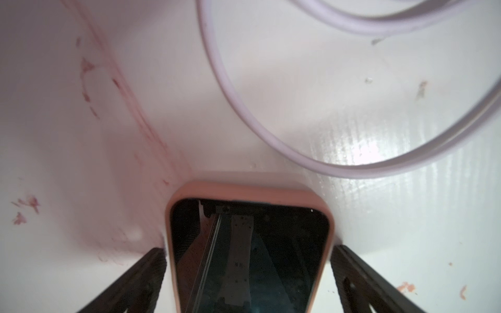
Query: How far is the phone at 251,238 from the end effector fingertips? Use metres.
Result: 0.019 metres.
